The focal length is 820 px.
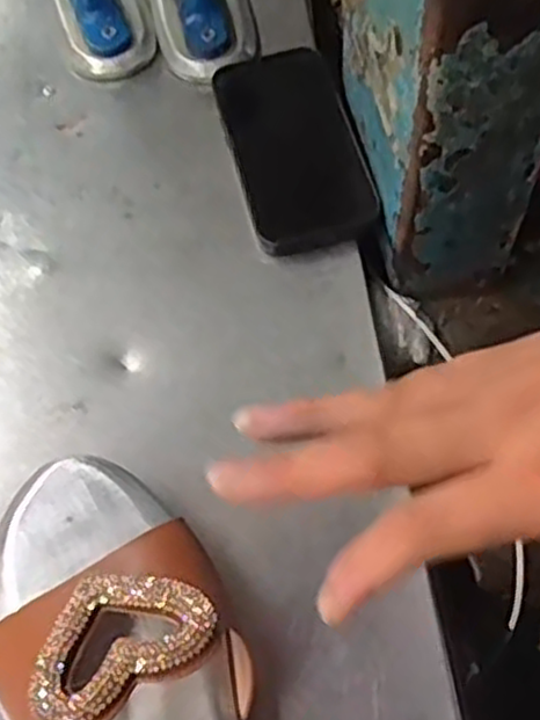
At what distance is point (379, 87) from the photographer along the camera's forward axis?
41.5 cm

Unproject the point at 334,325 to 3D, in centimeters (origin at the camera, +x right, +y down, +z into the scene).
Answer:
(3.4, -1.8, 43.6)

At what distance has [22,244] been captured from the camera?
1.550ft

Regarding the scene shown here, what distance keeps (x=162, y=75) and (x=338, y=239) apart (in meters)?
0.177

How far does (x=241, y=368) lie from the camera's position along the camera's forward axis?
0.424m

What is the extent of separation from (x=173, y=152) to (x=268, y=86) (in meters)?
0.125

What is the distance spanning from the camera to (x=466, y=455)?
0.243 m

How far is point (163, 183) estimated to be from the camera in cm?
49.6

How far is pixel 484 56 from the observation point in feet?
1.111

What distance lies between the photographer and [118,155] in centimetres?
51.0

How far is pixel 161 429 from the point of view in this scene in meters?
0.409

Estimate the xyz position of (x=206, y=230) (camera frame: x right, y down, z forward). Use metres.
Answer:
(-0.036, -0.074, 0.476)

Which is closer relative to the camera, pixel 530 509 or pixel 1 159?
pixel 530 509

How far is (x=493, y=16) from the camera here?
1.061ft

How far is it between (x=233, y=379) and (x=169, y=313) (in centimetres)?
5.6

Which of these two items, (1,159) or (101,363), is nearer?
(101,363)

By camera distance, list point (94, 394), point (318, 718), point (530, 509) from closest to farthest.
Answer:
point (530, 509)
point (318, 718)
point (94, 394)

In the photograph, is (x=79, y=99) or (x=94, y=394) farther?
(x=79, y=99)

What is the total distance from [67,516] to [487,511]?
0.194 meters

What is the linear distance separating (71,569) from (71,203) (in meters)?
0.236

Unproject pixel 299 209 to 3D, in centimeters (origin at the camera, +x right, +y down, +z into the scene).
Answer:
(2.1, -10.7, 59.2)

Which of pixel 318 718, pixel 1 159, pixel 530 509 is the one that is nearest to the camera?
pixel 530 509

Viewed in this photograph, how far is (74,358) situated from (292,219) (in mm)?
226
